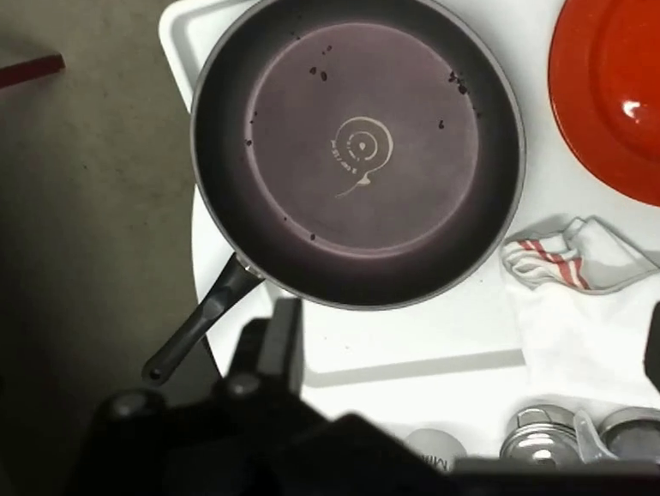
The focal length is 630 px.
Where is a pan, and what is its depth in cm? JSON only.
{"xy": [363, 191], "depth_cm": 64.7}
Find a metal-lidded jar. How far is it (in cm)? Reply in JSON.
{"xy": [543, 435], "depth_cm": 71.4}
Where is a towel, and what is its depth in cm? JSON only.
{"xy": [598, 321], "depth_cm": 62.8}
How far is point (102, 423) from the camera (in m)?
0.101
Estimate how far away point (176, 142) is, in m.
1.496
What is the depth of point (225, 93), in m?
0.611
